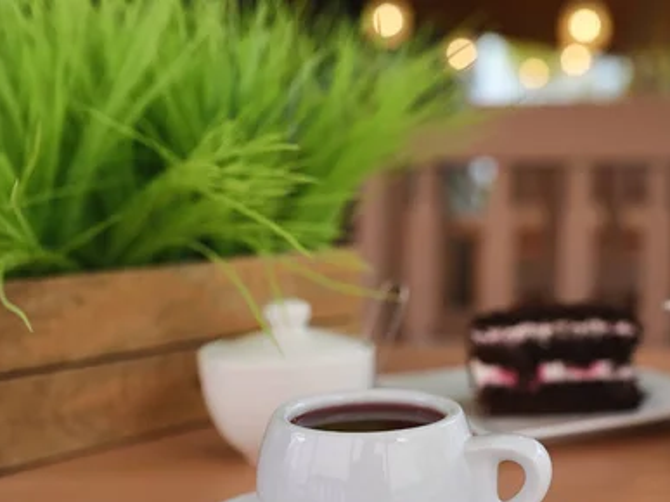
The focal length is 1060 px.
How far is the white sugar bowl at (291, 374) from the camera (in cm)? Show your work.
Endpoints: (225, 439), (372, 342)
Physical span ≈ 12.7 cm
Span in the image = √((372 − 225)² + (439 − 342)²) = 176 px
Depth = focal length × physical span ÷ span in the image = 1060 × 12.7 ÷ 176 = 76.5 cm
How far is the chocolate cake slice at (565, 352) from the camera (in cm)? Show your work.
Endpoints: (467, 360), (634, 354)
Physical span ≈ 13.9 cm
Span in the image = √((634 − 467)² + (360 − 354)²) = 167 px
Depth = focal length × physical span ÷ span in the image = 1060 × 13.9 ÷ 167 = 88.2 cm
